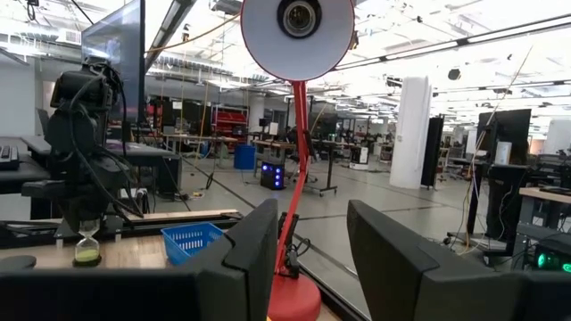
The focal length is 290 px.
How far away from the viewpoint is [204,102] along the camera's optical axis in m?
5.091

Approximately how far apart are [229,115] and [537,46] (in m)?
4.878

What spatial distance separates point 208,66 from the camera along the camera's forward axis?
16.530 ft

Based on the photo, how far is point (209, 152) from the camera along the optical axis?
5477 mm

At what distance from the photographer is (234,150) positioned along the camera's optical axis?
18.578ft

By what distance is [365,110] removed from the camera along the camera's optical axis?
5.736m

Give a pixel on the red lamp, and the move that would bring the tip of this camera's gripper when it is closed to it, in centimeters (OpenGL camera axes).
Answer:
[297,26], offset (0.3, 17.6, -22.8)

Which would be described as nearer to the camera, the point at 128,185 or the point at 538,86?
the point at 128,185

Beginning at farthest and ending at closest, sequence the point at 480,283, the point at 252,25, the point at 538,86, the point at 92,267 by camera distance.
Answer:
1. the point at 538,86
2. the point at 92,267
3. the point at 252,25
4. the point at 480,283

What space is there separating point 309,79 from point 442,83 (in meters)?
5.678

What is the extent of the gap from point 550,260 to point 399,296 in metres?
2.631

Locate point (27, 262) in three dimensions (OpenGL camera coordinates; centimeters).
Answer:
(-32.0, -12.5, -35.6)

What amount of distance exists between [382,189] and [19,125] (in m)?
5.840

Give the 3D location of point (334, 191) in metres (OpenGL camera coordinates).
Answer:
(0.854, -0.525, -5.130)

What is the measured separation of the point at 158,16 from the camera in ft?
12.225

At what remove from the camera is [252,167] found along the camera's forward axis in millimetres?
5795

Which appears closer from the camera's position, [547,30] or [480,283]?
[480,283]

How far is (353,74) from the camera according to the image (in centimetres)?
542.7
